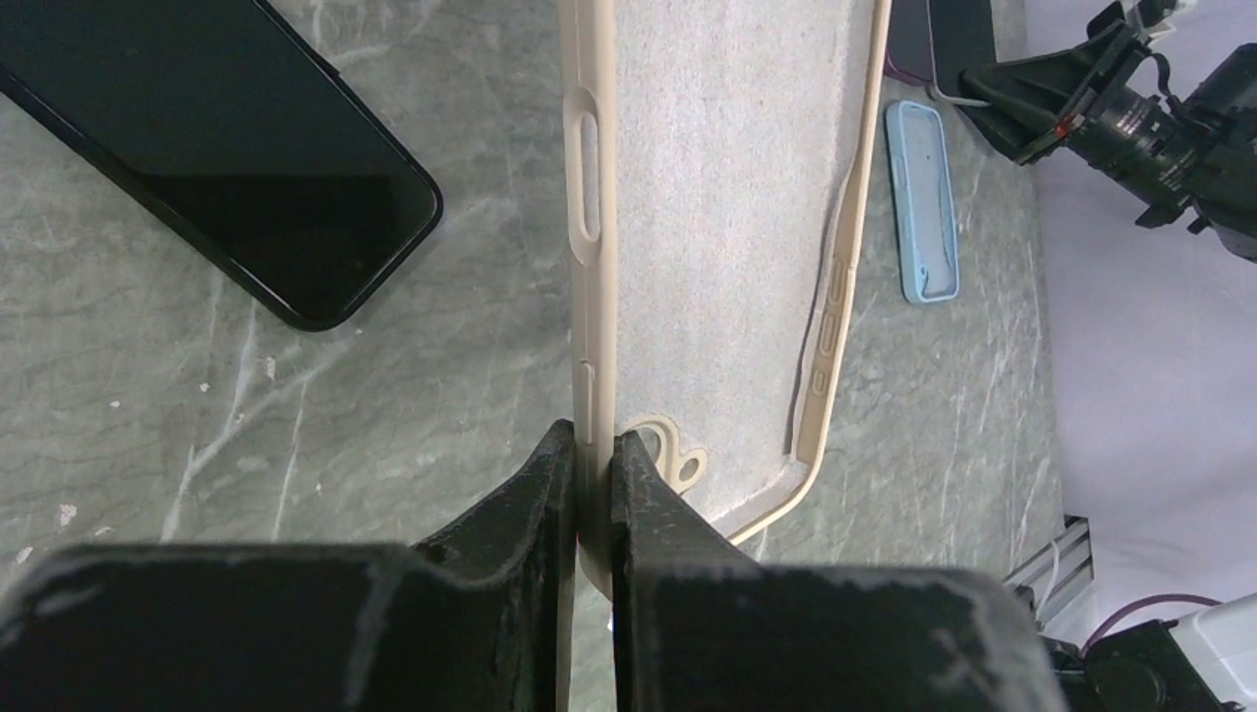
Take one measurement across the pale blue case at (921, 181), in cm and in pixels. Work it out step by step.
Physical span ≈ 15.6 cm
Edges: (913, 103), (934, 302)
Span in the image = √((934 - 913)² + (302 - 103)²) = 200 px
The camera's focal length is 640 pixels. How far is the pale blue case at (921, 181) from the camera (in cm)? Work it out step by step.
Depth = focal length × physical span / span in the image = 640 × 15.6 / 200 = 49.9 cm
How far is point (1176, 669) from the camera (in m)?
0.423
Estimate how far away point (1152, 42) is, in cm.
50.0
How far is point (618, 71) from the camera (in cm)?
10.2
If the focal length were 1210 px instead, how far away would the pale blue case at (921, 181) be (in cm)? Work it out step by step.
Depth = focal length × physical span / span in the image = 1210 × 15.6 / 200 = 94.4 cm
